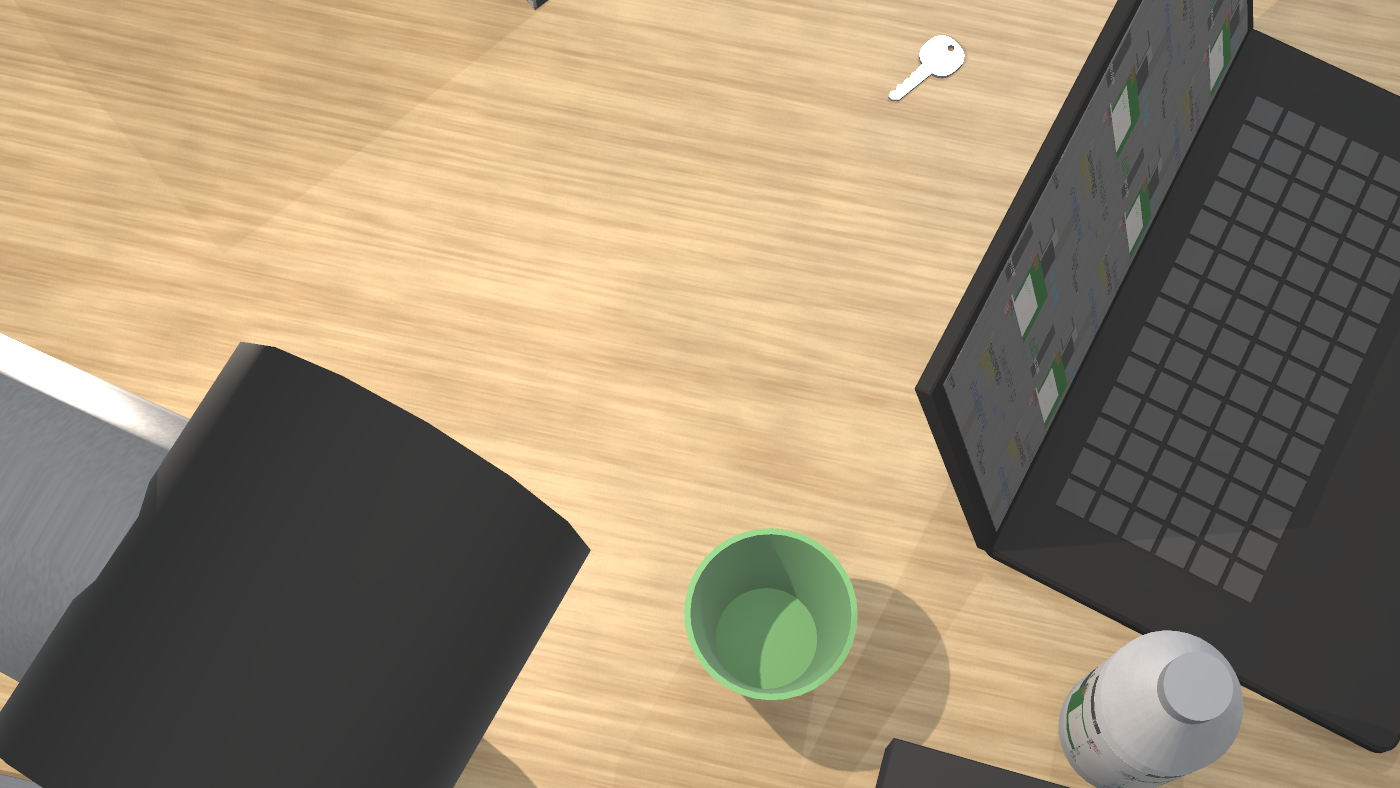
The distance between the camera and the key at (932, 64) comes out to 1114 millimeters.
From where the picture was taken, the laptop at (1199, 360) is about 1055 millimeters away.
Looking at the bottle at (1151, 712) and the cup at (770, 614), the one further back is the cup.
